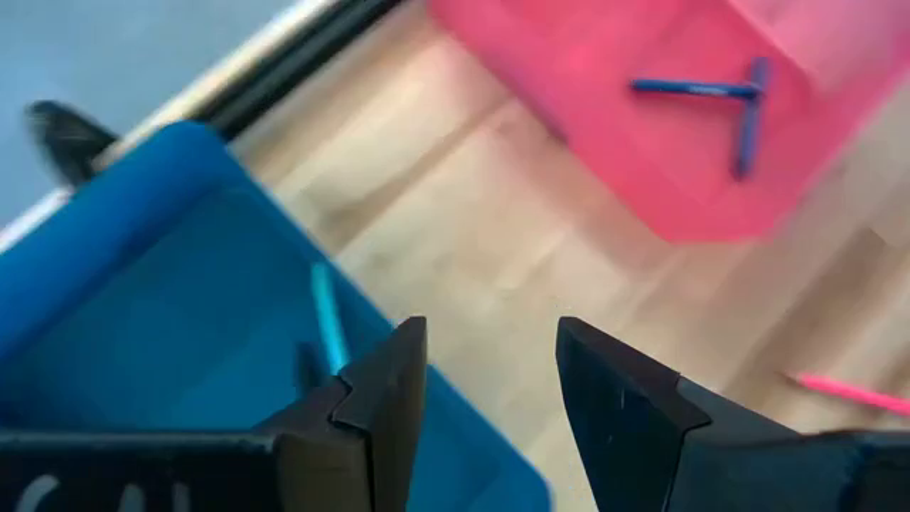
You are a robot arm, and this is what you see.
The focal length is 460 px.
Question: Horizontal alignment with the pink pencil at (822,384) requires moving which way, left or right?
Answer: I'd say right.

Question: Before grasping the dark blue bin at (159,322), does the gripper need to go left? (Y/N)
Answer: Y.

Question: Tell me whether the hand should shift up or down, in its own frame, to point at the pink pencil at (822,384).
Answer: In the gripper's frame, the vertical direction toward the pink pencil at (822,384) is down.

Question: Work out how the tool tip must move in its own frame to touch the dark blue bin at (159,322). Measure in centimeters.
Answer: You'd move 18.1 centimeters left, 6.7 centimeters down and 13.7 centimeters forward.

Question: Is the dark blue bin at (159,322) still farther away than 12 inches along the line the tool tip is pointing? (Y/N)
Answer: N.

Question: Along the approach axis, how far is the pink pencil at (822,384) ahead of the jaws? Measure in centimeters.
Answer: Close to 14.8 centimeters.

